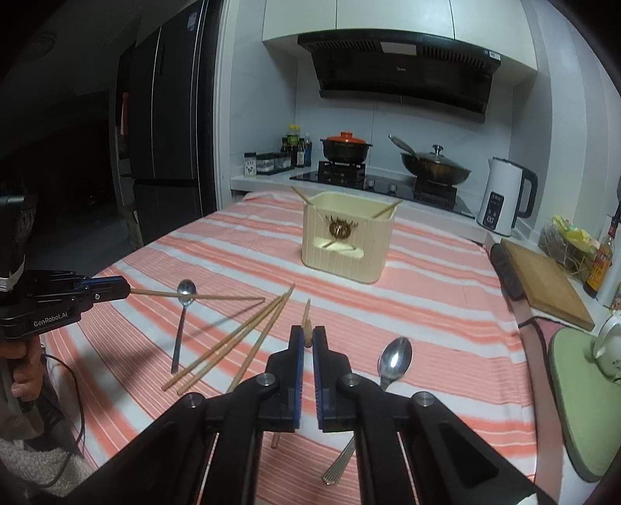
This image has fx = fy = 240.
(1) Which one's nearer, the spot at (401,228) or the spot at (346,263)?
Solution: the spot at (346,263)
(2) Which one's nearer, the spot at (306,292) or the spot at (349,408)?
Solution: the spot at (349,408)
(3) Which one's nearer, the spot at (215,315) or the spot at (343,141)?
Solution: the spot at (215,315)
